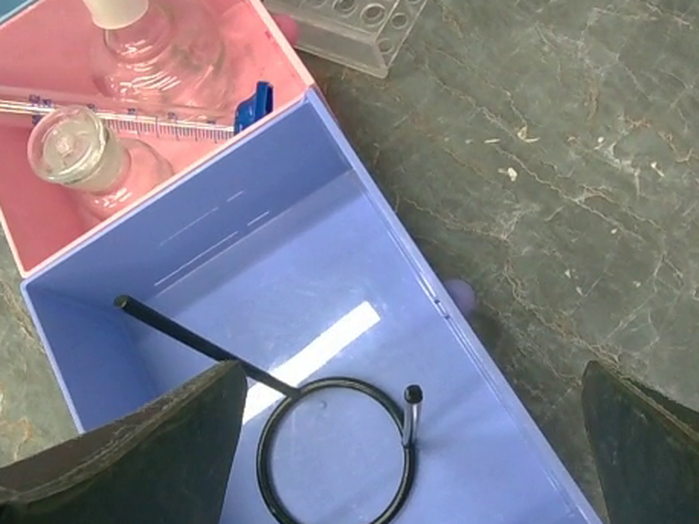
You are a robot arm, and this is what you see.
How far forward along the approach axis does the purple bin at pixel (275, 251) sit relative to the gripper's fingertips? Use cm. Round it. ~16 centimetres
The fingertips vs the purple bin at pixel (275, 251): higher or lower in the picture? lower
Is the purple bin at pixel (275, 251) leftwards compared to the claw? yes
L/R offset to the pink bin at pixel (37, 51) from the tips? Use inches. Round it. left 9 inches
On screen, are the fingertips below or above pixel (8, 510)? above
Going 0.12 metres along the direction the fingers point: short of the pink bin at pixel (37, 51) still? yes
